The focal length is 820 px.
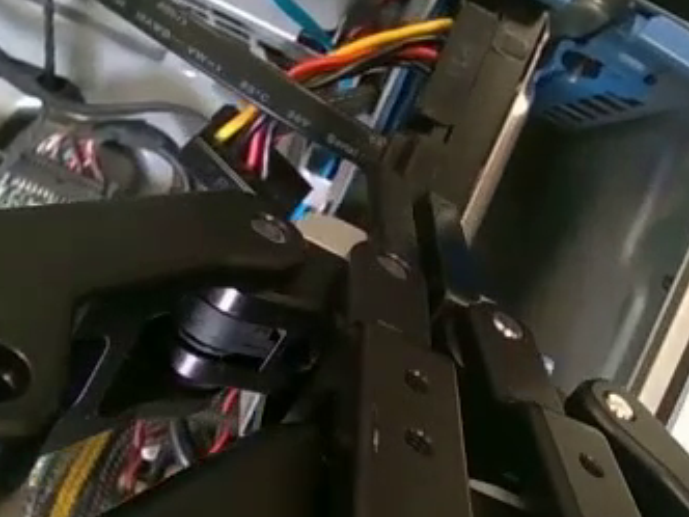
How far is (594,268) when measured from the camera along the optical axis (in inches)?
8.21

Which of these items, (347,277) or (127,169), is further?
(127,169)

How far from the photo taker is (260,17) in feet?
0.691

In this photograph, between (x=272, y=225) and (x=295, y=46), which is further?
(x=295, y=46)

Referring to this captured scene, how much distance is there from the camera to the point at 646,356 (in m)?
0.164

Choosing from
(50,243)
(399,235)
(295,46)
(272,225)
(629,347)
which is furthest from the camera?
(295,46)

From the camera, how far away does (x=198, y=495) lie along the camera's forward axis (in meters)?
0.074

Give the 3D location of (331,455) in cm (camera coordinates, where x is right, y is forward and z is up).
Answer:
(-0.1, 8.5, -2.0)

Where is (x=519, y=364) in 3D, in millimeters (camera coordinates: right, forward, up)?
(24, 114, -15)

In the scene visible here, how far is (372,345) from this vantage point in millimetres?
96

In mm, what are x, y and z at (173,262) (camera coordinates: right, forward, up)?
(-20, 97, 0)

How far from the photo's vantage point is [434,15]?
16.1cm

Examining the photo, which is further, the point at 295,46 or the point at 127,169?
the point at 127,169

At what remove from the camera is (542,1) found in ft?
0.538

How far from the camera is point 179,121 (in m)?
0.299

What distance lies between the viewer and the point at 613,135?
0.769ft

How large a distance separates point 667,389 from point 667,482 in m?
0.059

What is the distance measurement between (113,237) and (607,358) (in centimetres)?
12.6

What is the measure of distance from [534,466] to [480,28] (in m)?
0.093

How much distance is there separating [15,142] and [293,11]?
142 mm

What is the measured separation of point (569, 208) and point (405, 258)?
0.128 metres

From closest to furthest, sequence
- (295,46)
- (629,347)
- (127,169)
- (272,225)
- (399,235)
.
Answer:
1. (272,225)
2. (399,235)
3. (629,347)
4. (295,46)
5. (127,169)
